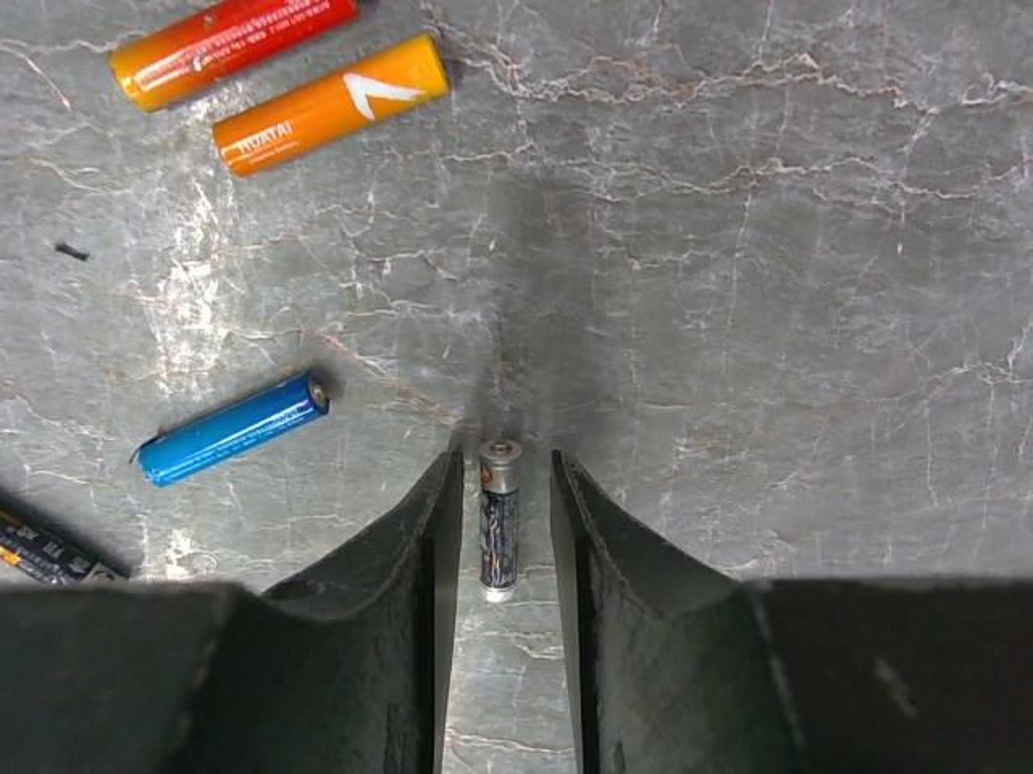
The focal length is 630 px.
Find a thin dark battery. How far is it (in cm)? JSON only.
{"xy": [501, 482], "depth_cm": 14.9}
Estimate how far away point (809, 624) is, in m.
0.033
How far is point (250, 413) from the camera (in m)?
0.134
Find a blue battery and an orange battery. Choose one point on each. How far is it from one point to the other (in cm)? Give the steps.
Blue battery: at (196, 447), depth ≈ 13.5 cm
Orange battery: at (352, 97), depth ≈ 11.0 cm
Offset across the image ≈ 7.5 cm
Depth offset = 13.5 − 11.0 = 2.5 cm
Distance = √(offset across the image² + depth offset²) = √(7.5² + 2.5²) = 7.9 cm
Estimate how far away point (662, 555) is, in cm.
8.7
